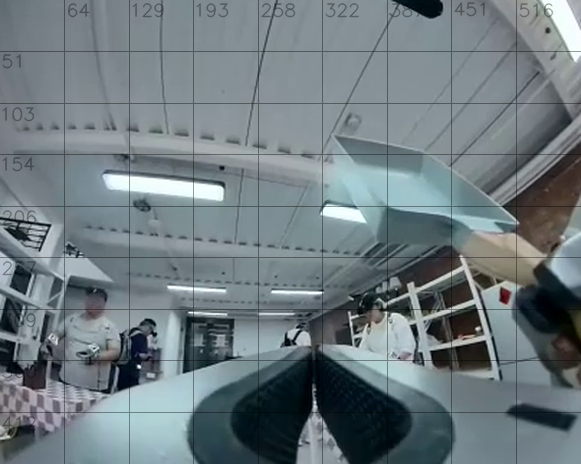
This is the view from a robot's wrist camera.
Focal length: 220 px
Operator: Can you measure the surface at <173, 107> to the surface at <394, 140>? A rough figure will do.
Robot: 2.1 m
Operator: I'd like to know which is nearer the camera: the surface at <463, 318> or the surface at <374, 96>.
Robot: the surface at <374, 96>
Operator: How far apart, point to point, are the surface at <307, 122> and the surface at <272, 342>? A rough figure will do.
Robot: 5.0 m
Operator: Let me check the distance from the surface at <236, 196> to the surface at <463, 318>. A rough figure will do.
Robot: 3.7 m
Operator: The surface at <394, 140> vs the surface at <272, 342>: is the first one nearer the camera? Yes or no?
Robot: yes
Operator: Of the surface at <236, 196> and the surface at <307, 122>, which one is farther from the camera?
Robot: the surface at <236, 196>
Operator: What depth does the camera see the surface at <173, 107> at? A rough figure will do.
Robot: 1.6 m
